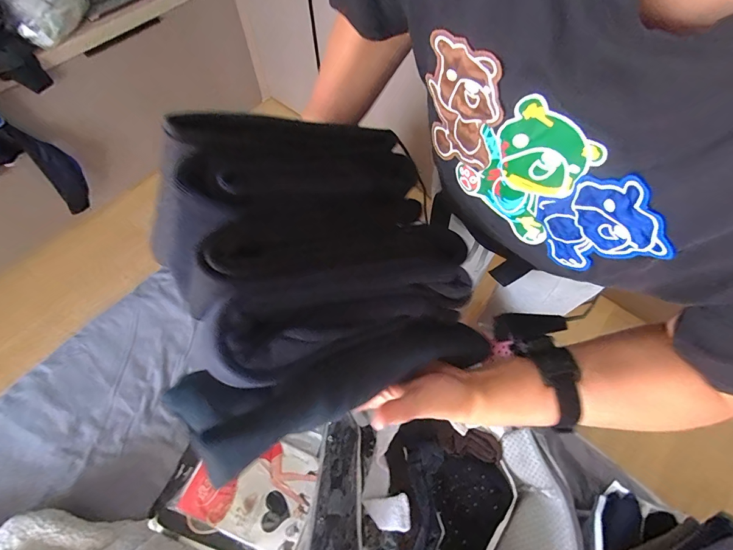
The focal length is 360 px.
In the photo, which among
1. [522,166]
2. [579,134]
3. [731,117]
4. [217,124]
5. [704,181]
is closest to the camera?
[731,117]

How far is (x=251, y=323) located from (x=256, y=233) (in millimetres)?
70

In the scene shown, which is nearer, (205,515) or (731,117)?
(731,117)

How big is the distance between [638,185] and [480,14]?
13.8 centimetres

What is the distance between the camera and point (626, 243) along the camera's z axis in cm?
24.5

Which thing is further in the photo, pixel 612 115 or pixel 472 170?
pixel 472 170

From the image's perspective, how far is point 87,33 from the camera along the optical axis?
4.419 feet

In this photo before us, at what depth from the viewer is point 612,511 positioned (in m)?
0.580

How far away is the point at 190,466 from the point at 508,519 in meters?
0.597

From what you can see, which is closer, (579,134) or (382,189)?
(579,134)

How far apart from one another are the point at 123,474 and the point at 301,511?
378 millimetres

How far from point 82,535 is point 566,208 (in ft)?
2.923

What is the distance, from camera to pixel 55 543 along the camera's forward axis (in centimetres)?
60.9

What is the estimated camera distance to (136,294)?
3.050 feet

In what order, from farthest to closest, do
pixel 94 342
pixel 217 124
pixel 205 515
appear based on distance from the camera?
pixel 94 342 > pixel 205 515 > pixel 217 124

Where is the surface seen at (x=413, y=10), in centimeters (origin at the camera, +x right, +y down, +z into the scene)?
(3.3, -19.0, 25.8)

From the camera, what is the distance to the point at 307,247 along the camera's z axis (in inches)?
11.70

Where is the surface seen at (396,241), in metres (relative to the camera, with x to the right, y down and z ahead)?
(0.029, -0.033, 0.348)

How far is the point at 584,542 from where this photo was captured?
556 mm

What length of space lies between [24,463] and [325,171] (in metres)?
0.956

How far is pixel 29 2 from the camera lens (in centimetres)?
122.2

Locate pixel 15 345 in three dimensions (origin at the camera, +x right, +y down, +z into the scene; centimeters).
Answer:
(-136.3, 27.5, 139.2)

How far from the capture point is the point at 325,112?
0.456 m
